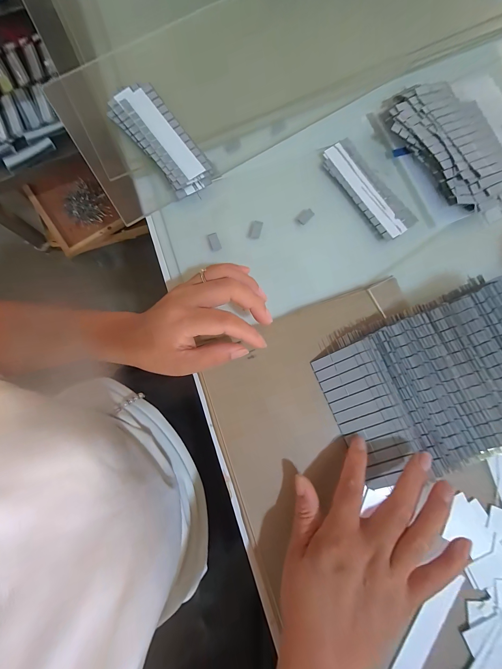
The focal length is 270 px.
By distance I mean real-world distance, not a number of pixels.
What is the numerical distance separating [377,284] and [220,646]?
1215 millimetres

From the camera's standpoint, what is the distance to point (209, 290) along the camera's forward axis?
0.216 meters

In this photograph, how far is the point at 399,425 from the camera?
238 mm

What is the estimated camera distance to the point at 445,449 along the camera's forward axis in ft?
0.760

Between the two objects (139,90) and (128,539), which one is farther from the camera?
(139,90)

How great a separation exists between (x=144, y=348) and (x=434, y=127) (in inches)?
15.15

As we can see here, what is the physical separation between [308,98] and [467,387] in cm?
35.2

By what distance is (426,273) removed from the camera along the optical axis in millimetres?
292

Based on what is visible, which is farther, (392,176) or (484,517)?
(392,176)

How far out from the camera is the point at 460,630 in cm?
22.8

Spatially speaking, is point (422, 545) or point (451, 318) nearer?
point (422, 545)

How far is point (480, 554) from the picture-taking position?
0.237 metres

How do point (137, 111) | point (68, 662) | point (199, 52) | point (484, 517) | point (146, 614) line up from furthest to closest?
1. point (199, 52)
2. point (137, 111)
3. point (484, 517)
4. point (146, 614)
5. point (68, 662)

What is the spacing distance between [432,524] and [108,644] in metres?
0.234

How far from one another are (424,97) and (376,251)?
18.9 centimetres

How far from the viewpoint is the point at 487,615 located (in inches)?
8.99

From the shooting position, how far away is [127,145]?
0.978ft

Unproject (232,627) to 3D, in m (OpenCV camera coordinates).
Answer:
(-0.062, 0.968, 0.889)

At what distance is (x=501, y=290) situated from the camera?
9.53 inches

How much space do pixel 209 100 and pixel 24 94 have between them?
66.6 cm

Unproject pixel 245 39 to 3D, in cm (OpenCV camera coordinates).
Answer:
(-0.8, -44.6, 40.8)

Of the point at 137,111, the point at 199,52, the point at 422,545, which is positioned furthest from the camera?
the point at 199,52

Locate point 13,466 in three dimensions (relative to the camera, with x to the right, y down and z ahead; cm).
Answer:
(-15.3, 8.6, 17.4)
